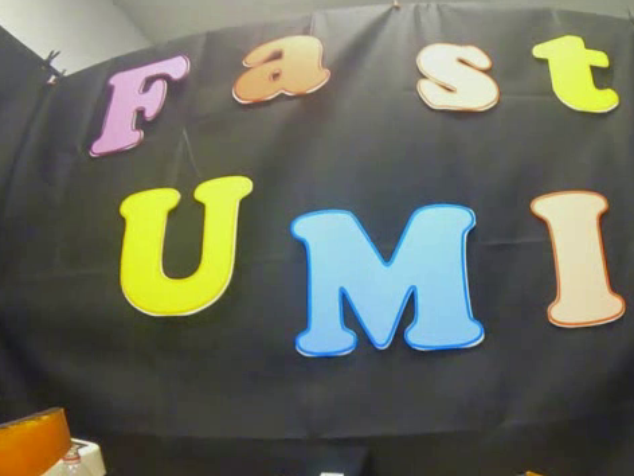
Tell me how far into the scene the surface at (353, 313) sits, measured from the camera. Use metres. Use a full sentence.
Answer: Looking through the camera, the surface at (353, 313) is about 0.771 m away.
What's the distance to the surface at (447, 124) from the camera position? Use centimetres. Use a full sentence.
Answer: From the lens, the surface at (447, 124) is about 85.9 cm away.
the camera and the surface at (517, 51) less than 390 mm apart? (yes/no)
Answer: No.
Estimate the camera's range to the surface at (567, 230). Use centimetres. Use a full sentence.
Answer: The surface at (567, 230) lies at roughly 72.8 cm from the camera.
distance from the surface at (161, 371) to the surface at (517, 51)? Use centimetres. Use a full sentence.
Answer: Going straight from the surface at (161, 371) to the surface at (517, 51) covers 116.6 cm.
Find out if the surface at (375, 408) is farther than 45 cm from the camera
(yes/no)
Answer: Yes.
